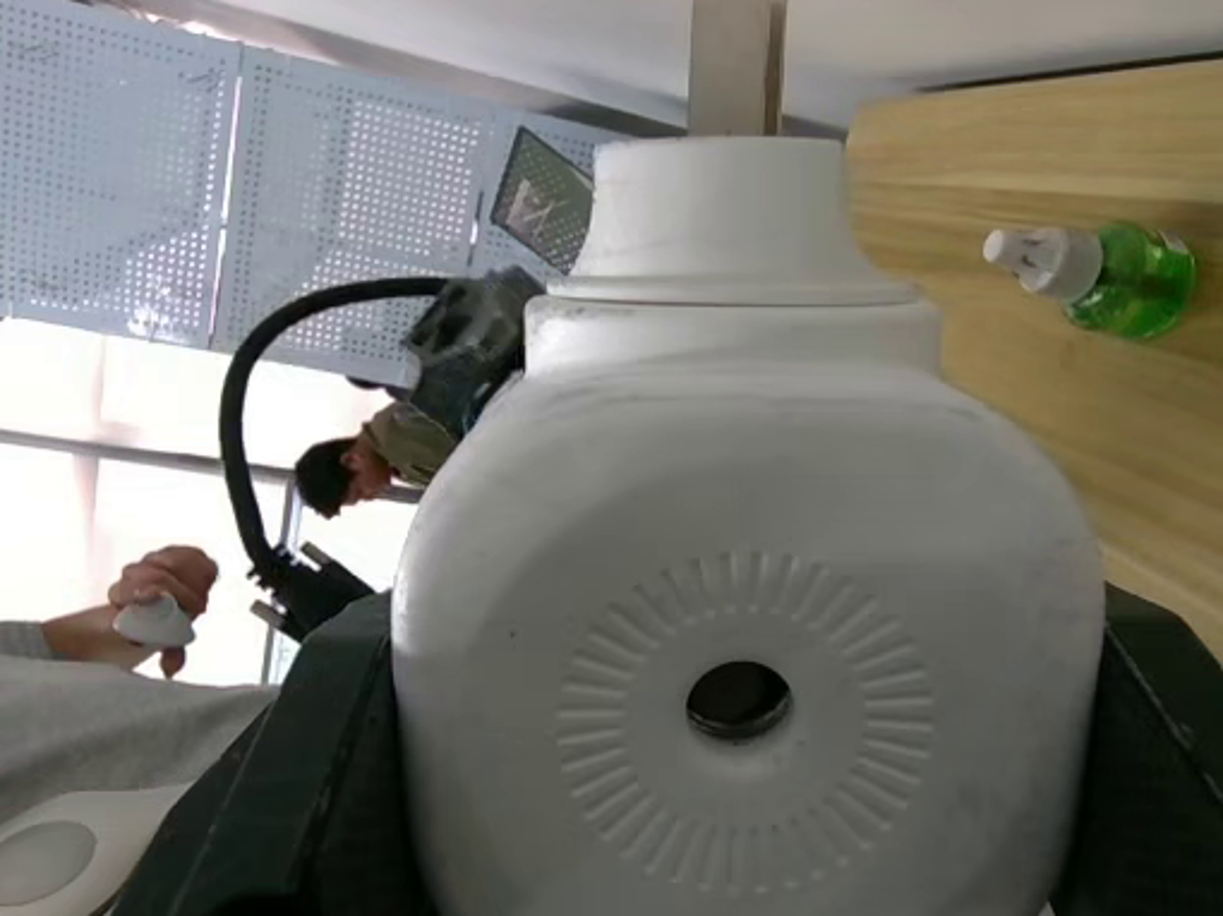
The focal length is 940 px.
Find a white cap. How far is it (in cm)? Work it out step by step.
Position in the image: (1056, 260)
Opposite edges: (996, 264), (1101, 264)
Apparent size = 1101 − 996 = 105 px
Actual size ≈ 3.9 cm
Distance = focal length × actual size / apparent size = 940 × 3.9 / 105 = 34.9 cm
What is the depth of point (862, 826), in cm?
7.4
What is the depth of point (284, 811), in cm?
6.1
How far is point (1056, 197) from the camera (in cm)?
48.0
